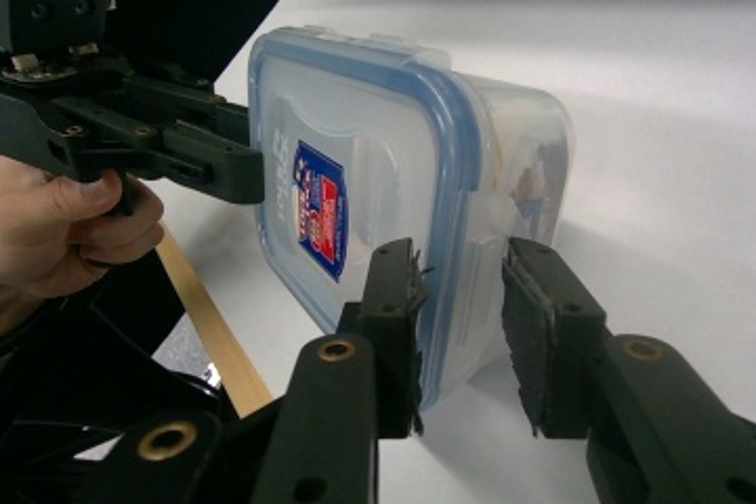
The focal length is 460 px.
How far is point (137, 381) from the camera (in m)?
0.434
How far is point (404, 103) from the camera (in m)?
0.098
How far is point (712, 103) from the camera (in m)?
0.151
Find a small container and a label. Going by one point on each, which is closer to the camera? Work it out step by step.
Small container: at (416, 152), depth ≈ 9.7 cm
Label: at (318, 173), depth ≈ 15.5 cm
Compare the depths: 9.7 < 15.5
Closer: small container
